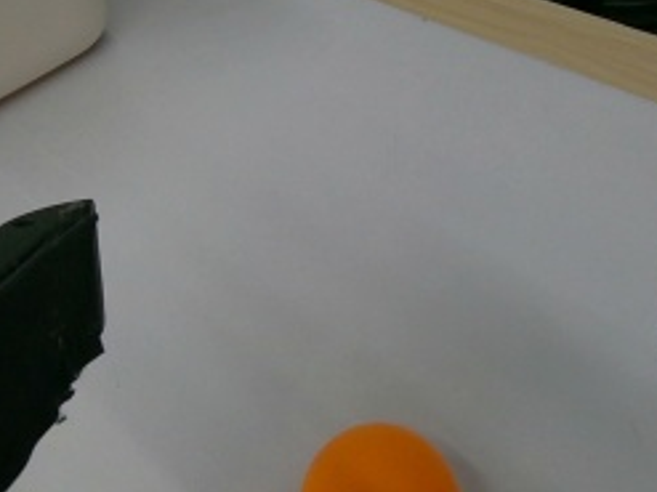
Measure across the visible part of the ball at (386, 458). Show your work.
Physical size ≈ 3.1 cm
Endpoints: (315, 458), (442, 458)
Size in pixels = 442 - 315 = 127 px
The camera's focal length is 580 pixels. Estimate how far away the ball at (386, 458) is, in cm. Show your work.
Depth = focal length × physical size / size in pixels = 580 × 3.1 / 127 = 14.2 cm
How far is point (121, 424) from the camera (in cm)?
17.9
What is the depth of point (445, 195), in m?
0.237
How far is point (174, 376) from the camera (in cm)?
18.9
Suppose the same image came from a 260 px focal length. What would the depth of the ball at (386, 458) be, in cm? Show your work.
Depth = focal length × physical size / size in pixels = 260 × 3.1 / 127 = 6.3 cm
